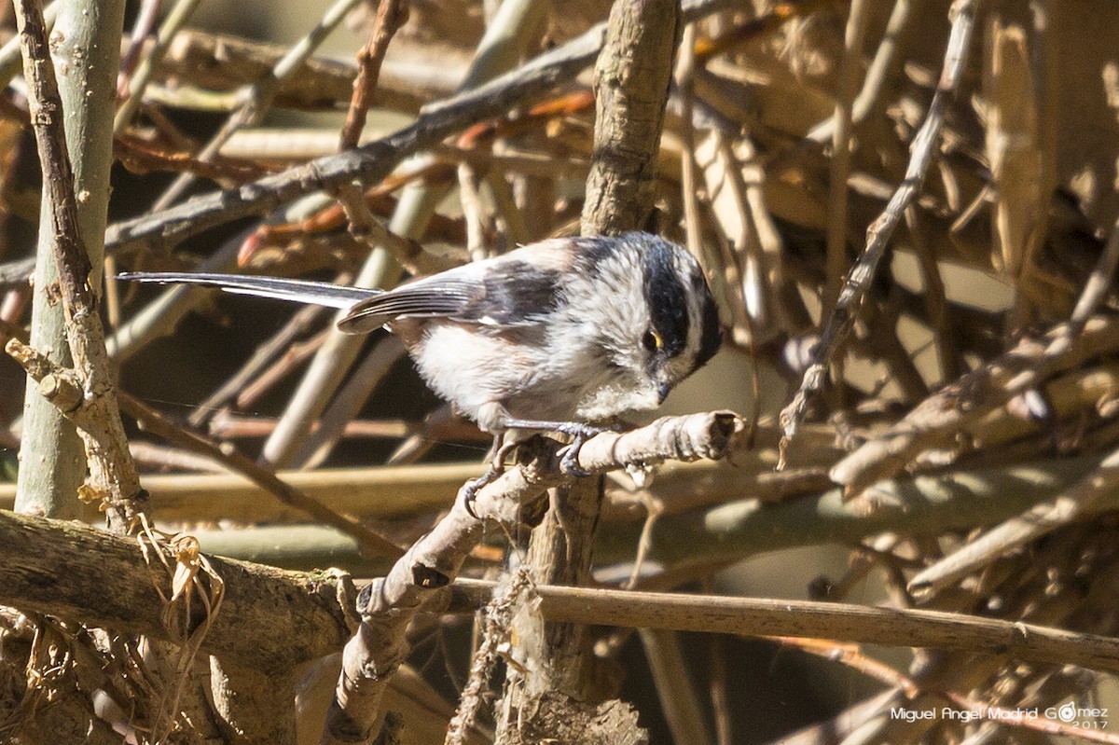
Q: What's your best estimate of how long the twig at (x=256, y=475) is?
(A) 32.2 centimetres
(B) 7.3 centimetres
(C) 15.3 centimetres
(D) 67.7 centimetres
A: B
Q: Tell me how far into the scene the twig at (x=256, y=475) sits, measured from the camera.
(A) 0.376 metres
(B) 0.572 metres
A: A
